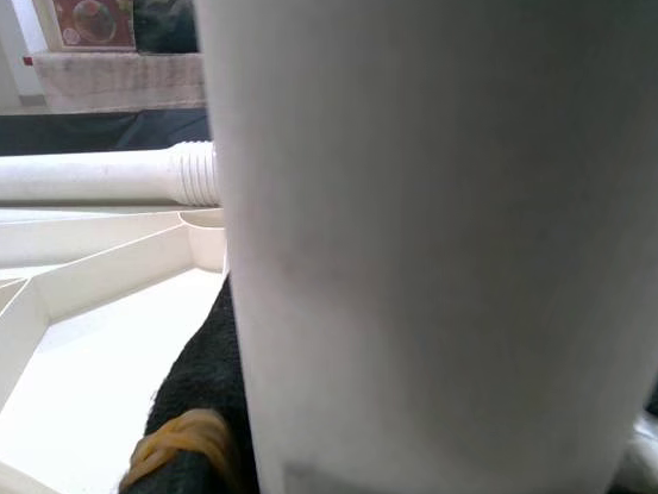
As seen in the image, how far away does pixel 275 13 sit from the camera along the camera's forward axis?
0.048 m

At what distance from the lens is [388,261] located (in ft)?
0.170

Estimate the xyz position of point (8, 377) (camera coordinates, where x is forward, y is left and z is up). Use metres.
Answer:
(0.248, 0.162, -0.066)

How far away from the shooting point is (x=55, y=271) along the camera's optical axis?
0.969ft

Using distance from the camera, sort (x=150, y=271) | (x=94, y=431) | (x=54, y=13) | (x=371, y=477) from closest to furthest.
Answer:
(x=371, y=477) < (x=94, y=431) < (x=150, y=271) < (x=54, y=13)

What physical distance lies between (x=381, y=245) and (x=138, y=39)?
121.4 cm

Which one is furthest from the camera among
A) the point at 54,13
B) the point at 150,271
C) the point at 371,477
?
the point at 54,13

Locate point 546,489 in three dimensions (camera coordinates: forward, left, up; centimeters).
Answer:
(6.5, -2.9, -3.3)

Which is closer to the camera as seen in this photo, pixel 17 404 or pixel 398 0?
pixel 398 0

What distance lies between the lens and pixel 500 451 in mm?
61

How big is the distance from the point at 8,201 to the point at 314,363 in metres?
0.395

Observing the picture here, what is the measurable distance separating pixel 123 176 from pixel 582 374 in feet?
1.133

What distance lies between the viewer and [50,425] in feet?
0.759

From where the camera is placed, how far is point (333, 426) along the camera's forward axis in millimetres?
64

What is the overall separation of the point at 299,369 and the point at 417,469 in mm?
20

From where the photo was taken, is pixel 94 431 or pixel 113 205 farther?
pixel 113 205

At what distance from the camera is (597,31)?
4.4 centimetres

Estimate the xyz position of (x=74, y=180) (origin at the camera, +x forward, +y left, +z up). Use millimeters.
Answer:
(353, 186, 49)

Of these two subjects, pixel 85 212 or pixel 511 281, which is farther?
pixel 85 212

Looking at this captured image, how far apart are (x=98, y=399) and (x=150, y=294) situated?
81mm

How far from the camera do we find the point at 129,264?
0.311m

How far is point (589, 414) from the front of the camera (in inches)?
2.37
